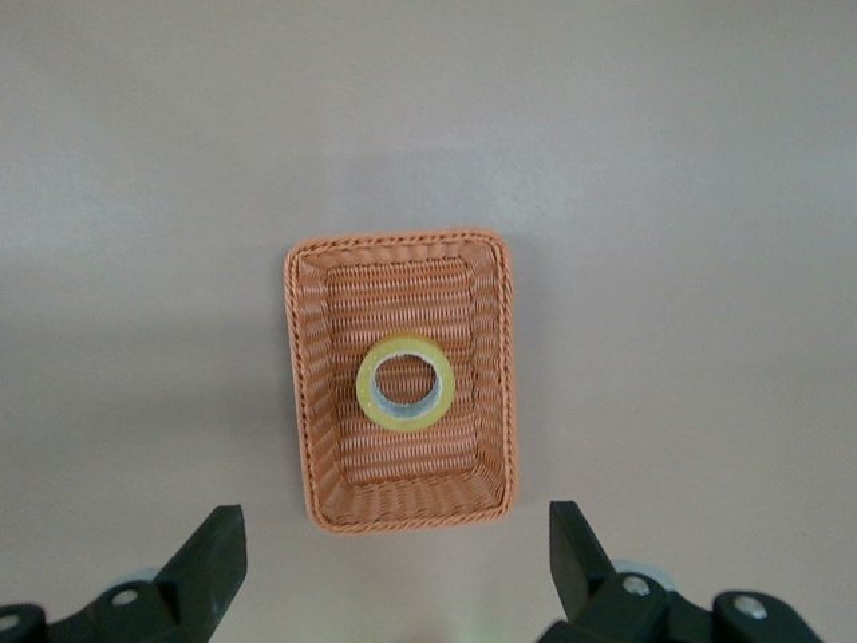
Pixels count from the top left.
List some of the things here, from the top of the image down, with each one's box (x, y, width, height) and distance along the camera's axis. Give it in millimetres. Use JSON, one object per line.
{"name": "brown wicker basket", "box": [284, 229, 233, 304], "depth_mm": 619}
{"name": "yellow tape roll", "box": [356, 332, 99, 101], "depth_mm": 608}

